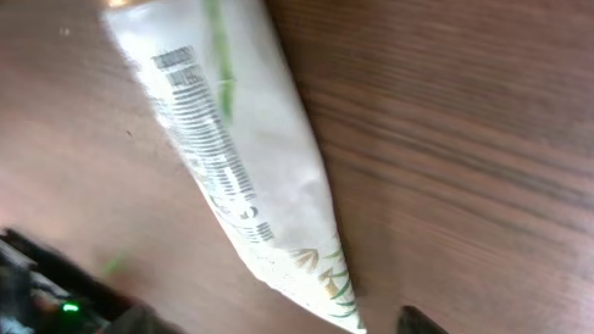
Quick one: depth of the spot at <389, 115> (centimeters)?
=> 14.6 cm
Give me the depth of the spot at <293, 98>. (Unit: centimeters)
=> 14.8 cm
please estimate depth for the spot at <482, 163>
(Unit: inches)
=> 5.5 in
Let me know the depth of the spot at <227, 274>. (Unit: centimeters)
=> 28.1 cm
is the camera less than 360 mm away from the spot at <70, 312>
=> no
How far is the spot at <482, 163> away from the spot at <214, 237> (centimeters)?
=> 17.5 cm
